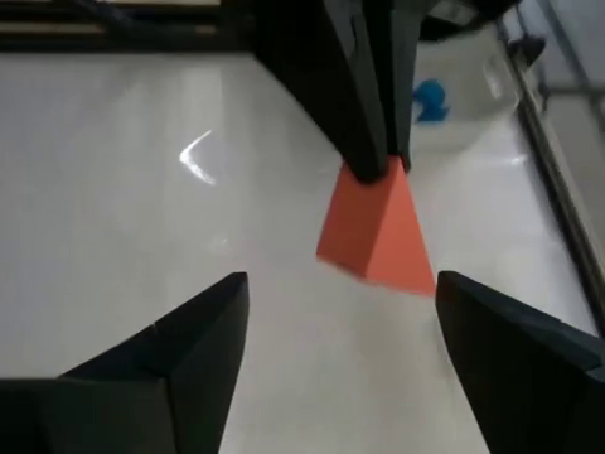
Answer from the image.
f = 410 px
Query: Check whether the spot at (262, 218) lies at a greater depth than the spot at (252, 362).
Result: Yep
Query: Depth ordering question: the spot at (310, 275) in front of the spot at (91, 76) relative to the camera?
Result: Yep
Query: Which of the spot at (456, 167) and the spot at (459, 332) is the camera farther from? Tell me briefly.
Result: The spot at (456, 167), by depth.
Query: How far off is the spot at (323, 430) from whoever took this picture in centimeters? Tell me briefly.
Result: Roughly 37.4cm.
